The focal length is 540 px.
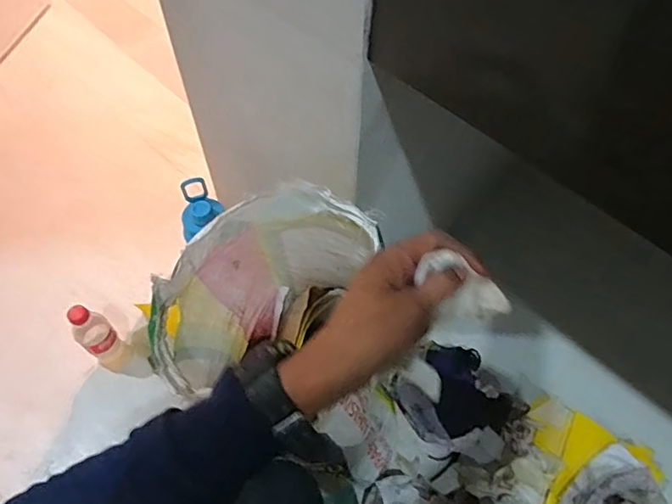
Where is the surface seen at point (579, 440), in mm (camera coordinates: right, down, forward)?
(391, 304, 862)

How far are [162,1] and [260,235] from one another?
379 millimetres

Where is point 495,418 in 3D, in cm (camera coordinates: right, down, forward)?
(26.8, 28.1, 90.4)

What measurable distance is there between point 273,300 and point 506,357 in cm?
46.7

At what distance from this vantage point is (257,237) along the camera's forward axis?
684mm

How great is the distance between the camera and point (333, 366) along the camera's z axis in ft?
1.158

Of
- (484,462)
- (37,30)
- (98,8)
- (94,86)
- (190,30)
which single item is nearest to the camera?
(190,30)

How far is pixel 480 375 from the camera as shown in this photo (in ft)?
2.962

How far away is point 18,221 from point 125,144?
280mm

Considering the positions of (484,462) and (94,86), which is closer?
(484,462)

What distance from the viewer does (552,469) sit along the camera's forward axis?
0.857m

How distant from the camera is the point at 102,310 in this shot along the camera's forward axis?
40.25 inches

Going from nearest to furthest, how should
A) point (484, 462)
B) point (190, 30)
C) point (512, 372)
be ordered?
point (190, 30) < point (484, 462) < point (512, 372)

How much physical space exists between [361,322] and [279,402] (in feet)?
0.242

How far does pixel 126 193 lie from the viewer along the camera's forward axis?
1164 mm

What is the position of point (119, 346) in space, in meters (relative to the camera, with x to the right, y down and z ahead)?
(-0.385, 0.168, 0.952)

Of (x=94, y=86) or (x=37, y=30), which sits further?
(x=37, y=30)

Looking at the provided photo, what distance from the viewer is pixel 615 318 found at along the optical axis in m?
0.949

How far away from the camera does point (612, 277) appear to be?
948mm

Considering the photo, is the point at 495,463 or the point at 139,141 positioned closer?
the point at 495,463

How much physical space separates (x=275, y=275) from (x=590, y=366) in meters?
0.604

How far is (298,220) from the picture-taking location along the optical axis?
66.0 cm

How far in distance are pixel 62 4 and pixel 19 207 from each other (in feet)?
2.646
